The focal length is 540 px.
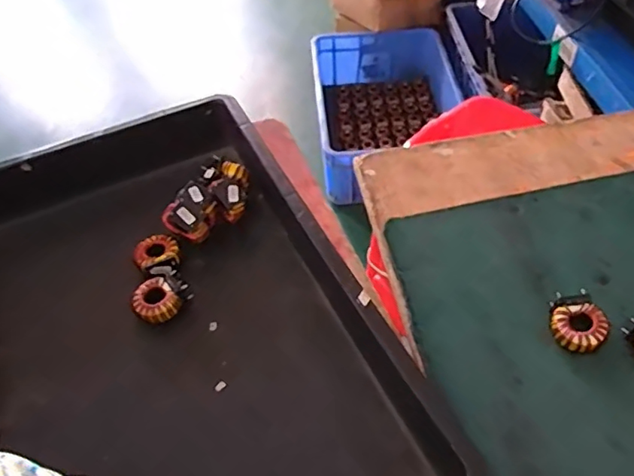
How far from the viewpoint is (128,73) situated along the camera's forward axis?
7.097 feet

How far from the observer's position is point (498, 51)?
1.766 m

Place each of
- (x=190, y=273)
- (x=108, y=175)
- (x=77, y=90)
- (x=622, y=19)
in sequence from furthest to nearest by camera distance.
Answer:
1. (x=77, y=90)
2. (x=622, y=19)
3. (x=108, y=175)
4. (x=190, y=273)

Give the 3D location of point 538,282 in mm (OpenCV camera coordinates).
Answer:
(225, 45, 537)

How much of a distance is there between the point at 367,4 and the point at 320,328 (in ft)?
4.704

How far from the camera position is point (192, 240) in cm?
61.2

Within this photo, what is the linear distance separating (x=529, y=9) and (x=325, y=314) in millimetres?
957

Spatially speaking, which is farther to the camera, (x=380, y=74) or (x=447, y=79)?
(x=380, y=74)

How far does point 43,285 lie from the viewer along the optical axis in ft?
2.051

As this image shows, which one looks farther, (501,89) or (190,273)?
(501,89)

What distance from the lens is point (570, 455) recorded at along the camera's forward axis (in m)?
0.422

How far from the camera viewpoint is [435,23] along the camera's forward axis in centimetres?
180.4

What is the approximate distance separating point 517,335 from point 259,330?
253 millimetres

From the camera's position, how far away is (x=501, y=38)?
174.3cm

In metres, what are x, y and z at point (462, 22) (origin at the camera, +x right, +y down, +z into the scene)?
(0.459, -0.678, 1.719)

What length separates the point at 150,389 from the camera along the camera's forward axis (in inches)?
20.45

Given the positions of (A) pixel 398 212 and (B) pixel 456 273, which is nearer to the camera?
(B) pixel 456 273

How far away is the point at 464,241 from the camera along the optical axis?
1.875ft

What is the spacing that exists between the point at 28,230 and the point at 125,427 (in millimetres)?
279

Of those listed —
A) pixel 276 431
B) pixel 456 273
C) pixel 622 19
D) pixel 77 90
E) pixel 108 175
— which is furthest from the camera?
pixel 77 90

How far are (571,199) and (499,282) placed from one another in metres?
0.143

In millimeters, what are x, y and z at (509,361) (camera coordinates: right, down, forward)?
(177, 114, 486)

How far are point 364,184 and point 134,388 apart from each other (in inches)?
13.04
